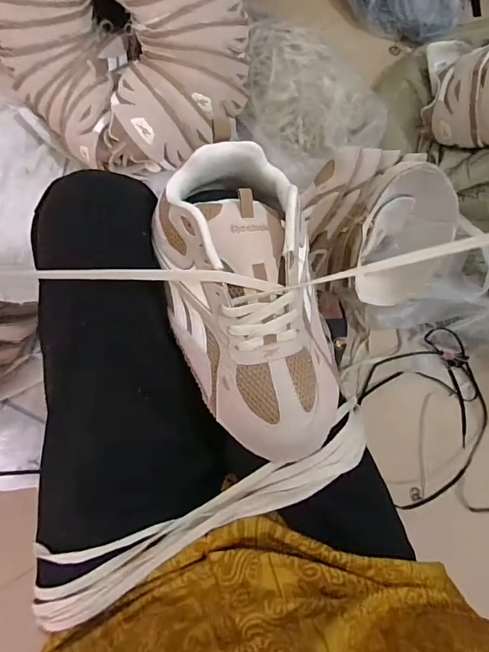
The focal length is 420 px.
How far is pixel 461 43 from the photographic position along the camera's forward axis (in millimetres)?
595

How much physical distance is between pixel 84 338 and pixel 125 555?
0.171m

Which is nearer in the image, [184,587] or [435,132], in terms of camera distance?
[184,587]

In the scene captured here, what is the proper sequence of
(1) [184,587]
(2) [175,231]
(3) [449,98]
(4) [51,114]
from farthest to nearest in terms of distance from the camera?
(4) [51,114], (3) [449,98], (1) [184,587], (2) [175,231]

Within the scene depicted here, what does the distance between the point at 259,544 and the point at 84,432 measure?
162 millimetres

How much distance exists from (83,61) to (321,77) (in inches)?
14.76

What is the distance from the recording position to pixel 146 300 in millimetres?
364

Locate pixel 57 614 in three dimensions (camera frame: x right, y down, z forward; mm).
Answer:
(-141, 216, 371)

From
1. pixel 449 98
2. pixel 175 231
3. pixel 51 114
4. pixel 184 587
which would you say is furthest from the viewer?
pixel 51 114

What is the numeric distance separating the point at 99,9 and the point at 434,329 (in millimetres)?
752

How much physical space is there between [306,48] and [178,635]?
759 mm

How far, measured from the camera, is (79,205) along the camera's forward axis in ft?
1.207

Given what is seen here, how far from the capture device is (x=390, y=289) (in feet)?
1.930

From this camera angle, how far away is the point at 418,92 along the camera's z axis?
648 mm

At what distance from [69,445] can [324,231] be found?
39.5cm

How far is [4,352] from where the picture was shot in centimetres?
59.0

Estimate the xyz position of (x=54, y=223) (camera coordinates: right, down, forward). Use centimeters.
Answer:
(-16.1, -9.1, 36.5)

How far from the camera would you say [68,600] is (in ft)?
1.207

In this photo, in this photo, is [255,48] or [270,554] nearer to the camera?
[270,554]

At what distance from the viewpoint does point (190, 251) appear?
1.027ft

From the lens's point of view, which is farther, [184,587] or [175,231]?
[184,587]

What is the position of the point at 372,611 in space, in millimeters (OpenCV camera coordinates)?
(91, 194, 313)

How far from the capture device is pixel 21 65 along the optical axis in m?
0.618
